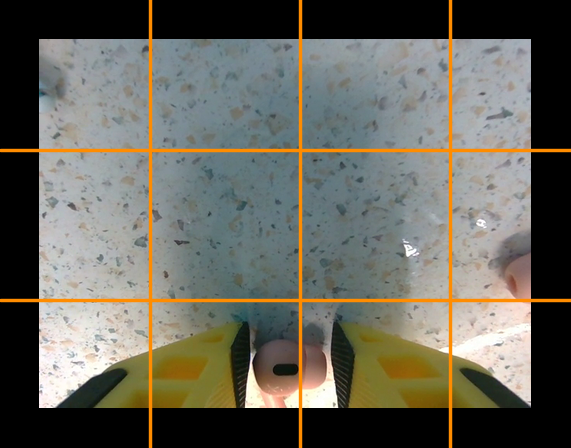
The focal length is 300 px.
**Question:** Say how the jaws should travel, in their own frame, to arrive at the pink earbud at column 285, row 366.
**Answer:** Left: 0.2 centimetres / down: 0.0 centimetres / back: 1.0 centimetres

